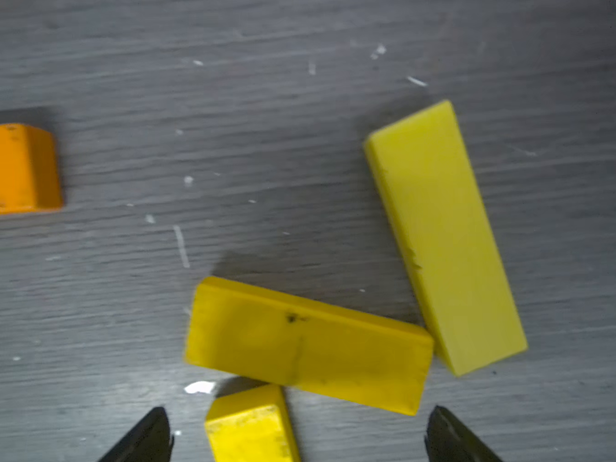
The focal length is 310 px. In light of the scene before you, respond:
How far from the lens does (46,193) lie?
0.12 metres

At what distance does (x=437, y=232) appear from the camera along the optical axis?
0.11 meters

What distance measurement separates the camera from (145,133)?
0.12 metres

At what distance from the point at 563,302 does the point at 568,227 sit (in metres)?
0.03

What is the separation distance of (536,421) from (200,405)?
14.3cm

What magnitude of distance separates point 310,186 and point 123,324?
94mm

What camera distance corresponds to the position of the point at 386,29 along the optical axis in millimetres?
119

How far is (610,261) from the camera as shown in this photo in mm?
122

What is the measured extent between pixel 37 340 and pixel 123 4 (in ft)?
0.43

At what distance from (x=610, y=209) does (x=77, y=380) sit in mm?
228

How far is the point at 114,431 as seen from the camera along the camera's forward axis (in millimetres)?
130

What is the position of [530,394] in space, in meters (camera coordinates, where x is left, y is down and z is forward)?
(-0.094, 0.064, 0.126)

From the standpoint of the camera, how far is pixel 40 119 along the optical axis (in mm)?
122

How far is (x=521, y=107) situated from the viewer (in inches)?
4.70

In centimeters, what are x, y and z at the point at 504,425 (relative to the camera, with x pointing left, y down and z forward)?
(-8.4, 7.8, 12.7)

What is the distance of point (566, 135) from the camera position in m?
0.12

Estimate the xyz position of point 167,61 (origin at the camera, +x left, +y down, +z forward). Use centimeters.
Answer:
(5.4, -6.0, 12.0)

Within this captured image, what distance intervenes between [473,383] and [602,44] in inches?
5.16
